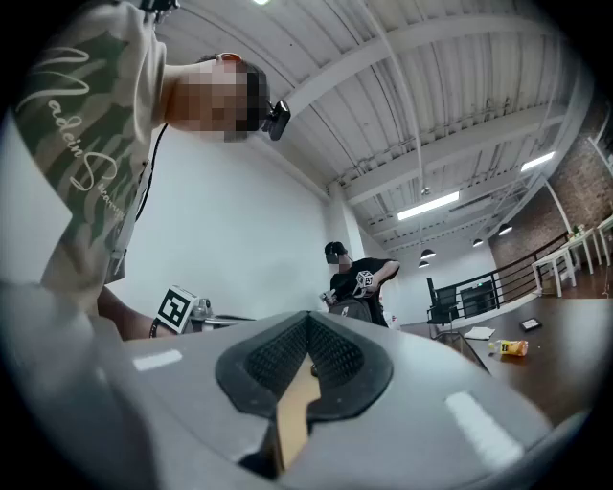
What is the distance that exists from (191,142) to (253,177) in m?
0.57

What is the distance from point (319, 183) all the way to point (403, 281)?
5.15 meters

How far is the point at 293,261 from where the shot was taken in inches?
48.83

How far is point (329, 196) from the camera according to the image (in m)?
2.09

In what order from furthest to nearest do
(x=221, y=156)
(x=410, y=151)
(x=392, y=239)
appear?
(x=392, y=239) > (x=410, y=151) > (x=221, y=156)

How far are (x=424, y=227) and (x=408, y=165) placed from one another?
136.81 inches

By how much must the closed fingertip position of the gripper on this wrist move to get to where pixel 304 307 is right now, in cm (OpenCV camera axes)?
(-3.1, 49.5, 104.5)

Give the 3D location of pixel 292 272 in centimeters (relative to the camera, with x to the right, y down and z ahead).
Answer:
(-13.3, 24.9, 118.7)

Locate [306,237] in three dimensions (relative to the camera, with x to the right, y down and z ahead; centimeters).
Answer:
(-2.7, -4.9, 149.6)

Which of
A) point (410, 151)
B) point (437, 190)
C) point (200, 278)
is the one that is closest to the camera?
point (200, 278)

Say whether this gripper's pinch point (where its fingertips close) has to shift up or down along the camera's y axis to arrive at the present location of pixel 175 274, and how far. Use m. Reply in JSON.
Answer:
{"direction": "down", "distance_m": 0.098}

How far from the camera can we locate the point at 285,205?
1407 millimetres

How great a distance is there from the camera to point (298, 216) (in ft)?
4.97

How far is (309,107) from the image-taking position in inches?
47.99

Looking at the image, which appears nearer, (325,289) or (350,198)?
(325,289)

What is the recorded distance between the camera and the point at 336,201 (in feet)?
6.92

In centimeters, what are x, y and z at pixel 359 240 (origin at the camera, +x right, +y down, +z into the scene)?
(78.9, -2.9, 216.5)

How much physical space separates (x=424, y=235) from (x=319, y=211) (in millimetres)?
4435

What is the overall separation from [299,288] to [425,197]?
3.40 meters

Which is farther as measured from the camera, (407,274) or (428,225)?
(407,274)

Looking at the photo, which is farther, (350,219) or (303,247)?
(350,219)

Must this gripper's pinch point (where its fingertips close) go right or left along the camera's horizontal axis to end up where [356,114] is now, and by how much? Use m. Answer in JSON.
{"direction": "right", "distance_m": 0.559}

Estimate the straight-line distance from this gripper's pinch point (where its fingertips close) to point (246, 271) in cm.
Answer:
86.1

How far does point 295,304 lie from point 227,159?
1.29 meters

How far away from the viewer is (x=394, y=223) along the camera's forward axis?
3.48 metres

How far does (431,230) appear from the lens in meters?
4.07

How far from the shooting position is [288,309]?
1021mm
